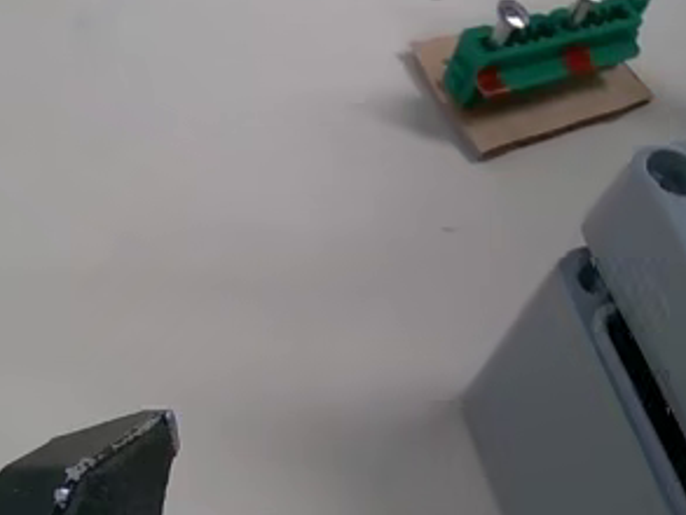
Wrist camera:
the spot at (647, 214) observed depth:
11.6 cm.
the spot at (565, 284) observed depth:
12.4 cm.
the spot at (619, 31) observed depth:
19.6 cm.
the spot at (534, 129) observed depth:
19.3 cm.
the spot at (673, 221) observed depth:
11.4 cm.
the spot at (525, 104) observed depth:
19.5 cm.
